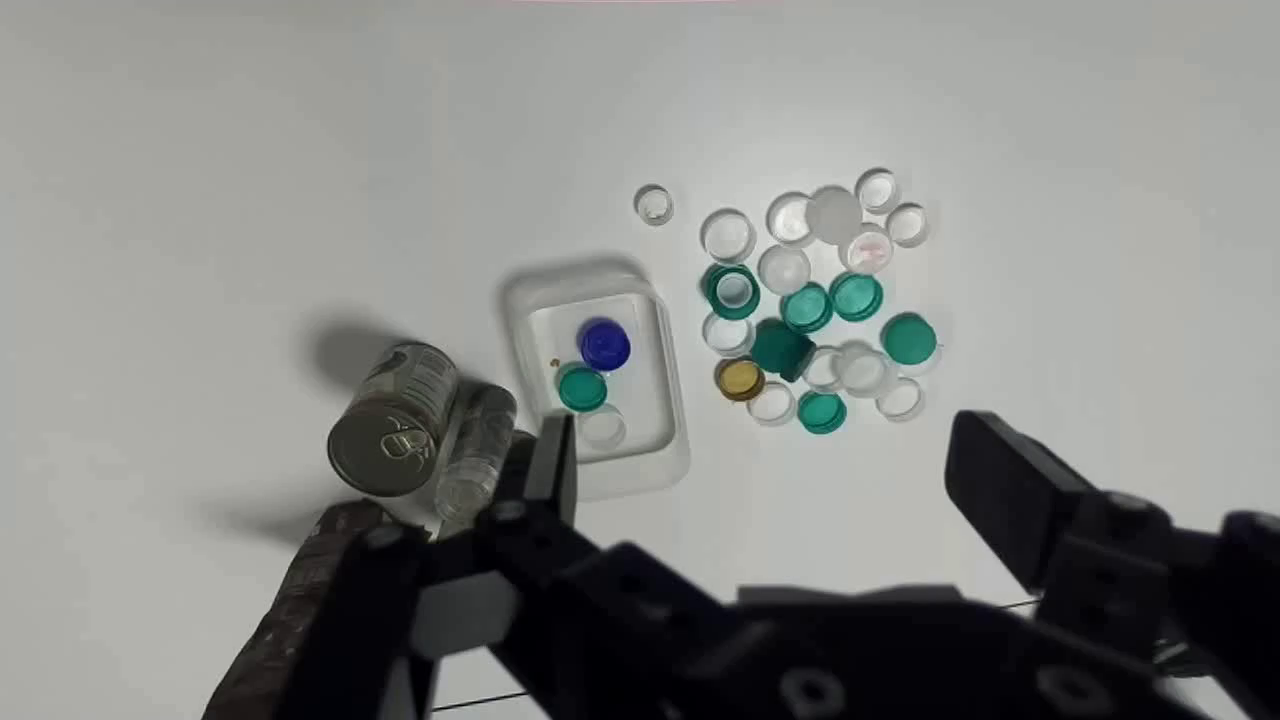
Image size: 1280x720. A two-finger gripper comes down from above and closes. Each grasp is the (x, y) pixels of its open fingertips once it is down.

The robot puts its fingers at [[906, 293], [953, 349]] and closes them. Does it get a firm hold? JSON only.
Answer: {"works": false, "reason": "slips"}

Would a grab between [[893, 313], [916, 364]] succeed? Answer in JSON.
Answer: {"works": true}

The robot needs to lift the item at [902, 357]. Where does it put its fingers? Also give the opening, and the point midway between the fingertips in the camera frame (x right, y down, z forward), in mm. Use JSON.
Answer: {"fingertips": [[878, 364], [936, 313]], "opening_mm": 62, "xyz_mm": [232, -17, 573]}

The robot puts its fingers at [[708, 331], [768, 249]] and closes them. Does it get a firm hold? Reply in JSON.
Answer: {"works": true}

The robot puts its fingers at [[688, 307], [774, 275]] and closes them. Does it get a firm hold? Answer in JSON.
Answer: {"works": true}

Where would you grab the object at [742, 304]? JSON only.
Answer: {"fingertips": [[696, 307], [765, 270]]}

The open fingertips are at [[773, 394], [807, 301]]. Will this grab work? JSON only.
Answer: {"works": true}

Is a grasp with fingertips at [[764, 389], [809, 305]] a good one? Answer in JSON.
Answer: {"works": true}

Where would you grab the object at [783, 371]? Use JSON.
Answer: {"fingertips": [[766, 377], [800, 316]]}

